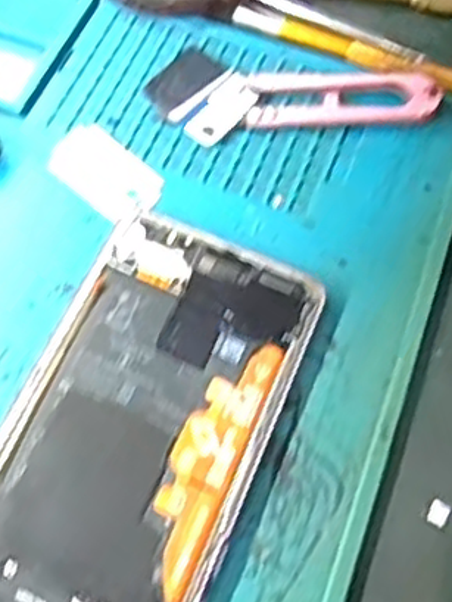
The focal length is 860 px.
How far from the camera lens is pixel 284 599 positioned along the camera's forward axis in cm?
25.3

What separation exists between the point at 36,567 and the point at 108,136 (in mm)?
146

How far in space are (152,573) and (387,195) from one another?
0.145 metres

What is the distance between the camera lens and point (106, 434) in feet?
0.864

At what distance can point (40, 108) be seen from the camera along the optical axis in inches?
12.41

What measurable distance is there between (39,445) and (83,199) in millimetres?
86

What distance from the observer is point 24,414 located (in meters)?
0.265

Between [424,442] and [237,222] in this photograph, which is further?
[237,222]

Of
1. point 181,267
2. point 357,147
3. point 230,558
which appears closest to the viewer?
point 230,558

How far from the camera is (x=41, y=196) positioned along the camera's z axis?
0.987 ft

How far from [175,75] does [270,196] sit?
62mm

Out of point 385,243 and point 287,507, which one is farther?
point 385,243

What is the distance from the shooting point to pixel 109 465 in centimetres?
26.0

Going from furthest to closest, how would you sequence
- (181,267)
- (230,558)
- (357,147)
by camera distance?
(357,147)
(181,267)
(230,558)

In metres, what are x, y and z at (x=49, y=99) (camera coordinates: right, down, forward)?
(-0.067, -0.076, 0.317)

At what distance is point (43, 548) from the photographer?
250 millimetres

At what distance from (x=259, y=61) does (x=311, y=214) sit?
69 millimetres

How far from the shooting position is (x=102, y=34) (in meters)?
0.330

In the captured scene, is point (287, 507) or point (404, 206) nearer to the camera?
point (287, 507)

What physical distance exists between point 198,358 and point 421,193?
0.101 metres

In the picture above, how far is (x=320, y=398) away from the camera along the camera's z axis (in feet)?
0.892

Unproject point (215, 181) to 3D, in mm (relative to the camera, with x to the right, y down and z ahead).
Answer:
(-4, -43, 305)

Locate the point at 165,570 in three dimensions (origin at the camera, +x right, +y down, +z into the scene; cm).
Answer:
(-1.7, 7.1, 24.9)
